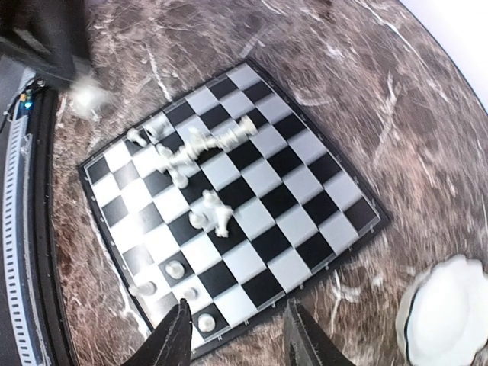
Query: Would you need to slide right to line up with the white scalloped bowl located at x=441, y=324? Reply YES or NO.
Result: YES
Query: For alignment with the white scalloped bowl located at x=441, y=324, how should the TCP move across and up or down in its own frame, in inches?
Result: 9.4in right and 6.0in down
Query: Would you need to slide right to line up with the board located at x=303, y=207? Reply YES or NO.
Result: YES
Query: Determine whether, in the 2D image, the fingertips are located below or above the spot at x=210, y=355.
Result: Above
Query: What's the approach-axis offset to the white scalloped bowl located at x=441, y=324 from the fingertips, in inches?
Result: About 2.2in
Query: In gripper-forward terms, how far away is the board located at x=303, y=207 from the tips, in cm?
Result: About 16.4cm
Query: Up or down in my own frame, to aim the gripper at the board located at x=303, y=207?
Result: Down
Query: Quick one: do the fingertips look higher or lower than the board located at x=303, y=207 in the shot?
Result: Lower
